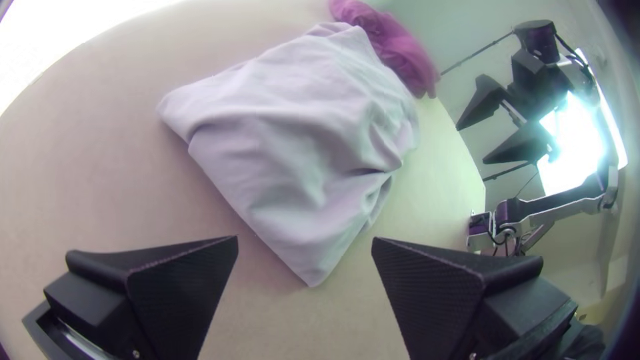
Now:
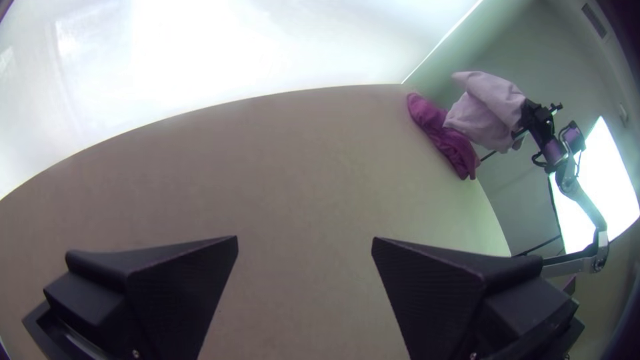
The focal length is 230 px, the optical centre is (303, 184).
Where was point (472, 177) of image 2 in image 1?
[431, 95]
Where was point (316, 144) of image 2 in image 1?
[146, 83]
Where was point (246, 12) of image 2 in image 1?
out of view
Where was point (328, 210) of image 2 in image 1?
[160, 197]
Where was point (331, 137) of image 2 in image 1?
[176, 65]
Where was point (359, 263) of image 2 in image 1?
[234, 280]
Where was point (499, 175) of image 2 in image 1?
[457, 93]
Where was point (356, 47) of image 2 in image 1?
out of view
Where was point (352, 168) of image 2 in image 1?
hidden
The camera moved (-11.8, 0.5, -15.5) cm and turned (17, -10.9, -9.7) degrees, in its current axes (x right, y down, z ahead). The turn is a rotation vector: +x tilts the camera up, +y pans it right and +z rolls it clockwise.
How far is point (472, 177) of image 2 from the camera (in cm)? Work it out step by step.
In image 1: (431, 95)
Lens distortion: too large to triangulate
Depth ~ 54.3 cm
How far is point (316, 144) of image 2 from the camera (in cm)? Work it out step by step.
In image 1: (146, 83)
Lens distortion: too large to triangulate
Depth ~ 36.4 cm
